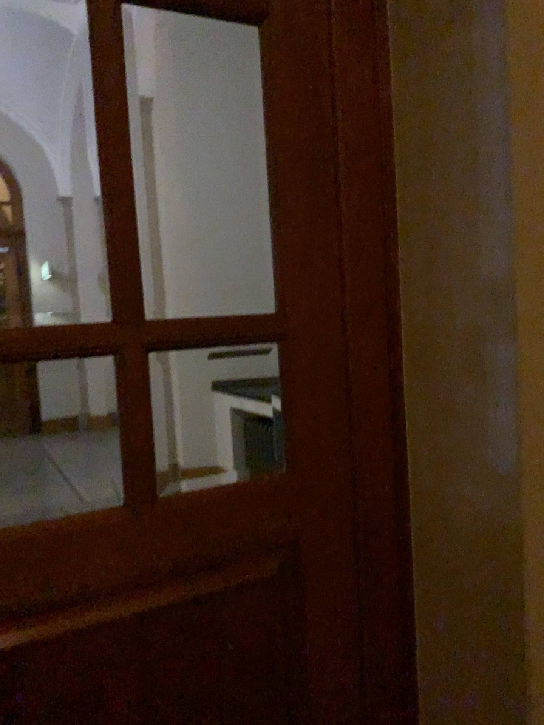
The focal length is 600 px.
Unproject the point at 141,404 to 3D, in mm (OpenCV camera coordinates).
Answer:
(-267, 104, 1244)

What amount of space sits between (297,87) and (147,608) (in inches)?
46.5

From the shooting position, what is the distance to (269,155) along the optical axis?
133 cm

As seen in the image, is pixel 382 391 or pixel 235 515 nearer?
pixel 235 515

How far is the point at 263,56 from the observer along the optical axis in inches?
53.2

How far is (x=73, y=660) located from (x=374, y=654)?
2.36 ft

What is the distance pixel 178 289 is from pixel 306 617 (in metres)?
3.81

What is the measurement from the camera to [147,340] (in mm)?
1209

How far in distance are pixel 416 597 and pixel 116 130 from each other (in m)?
1.28

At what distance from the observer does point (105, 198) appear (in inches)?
46.1

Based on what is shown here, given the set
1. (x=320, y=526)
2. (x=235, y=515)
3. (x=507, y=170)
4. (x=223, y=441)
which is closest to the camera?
(x=507, y=170)

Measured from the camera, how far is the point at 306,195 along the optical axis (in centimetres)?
139

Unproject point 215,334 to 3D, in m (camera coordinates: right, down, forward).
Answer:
(-0.11, -0.04, 1.24)

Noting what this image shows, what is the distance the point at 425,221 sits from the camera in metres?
1.36

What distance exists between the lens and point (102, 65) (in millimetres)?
1208

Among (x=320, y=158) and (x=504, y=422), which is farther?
(x=320, y=158)

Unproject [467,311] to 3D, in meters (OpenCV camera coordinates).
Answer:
(0.42, -0.09, 1.27)

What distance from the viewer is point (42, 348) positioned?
114cm

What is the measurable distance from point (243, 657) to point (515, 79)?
1.32 metres

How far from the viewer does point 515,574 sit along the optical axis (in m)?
1.21

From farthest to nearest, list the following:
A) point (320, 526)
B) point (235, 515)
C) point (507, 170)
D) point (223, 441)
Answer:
point (223, 441)
point (320, 526)
point (235, 515)
point (507, 170)

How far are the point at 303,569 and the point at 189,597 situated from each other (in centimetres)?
28

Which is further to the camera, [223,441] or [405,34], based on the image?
[223,441]
